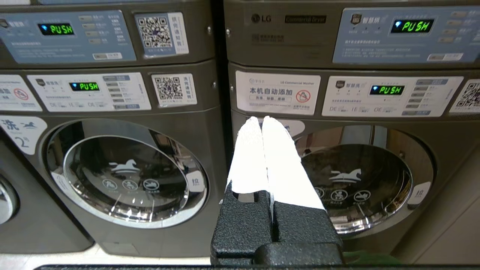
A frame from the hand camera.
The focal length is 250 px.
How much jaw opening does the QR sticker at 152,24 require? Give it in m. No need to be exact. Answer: about 0.06 m
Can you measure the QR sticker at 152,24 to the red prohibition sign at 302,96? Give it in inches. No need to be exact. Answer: about 15 in
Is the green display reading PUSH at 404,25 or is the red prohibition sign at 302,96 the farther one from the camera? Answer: the red prohibition sign
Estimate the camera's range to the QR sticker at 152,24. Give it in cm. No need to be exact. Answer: about 52 cm
